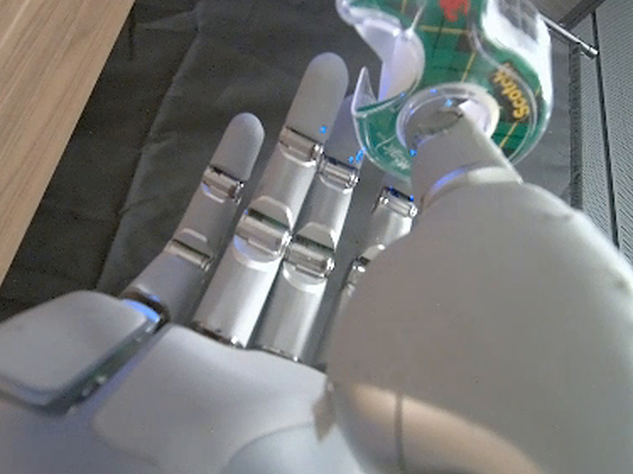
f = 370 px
1. Depth of the surface at [49, 110] minus depth of the surface at [7, 135]? In cm, please.
5.9 cm.
2. Is the distance from the camera to the surface at [513, 105] smaller than the distance from the camera to the surface at [115, 328]?
No.
3. Between the surface at [578, 81] and the surface at [227, 0], which is nearer the lens?
The surface at [227, 0].
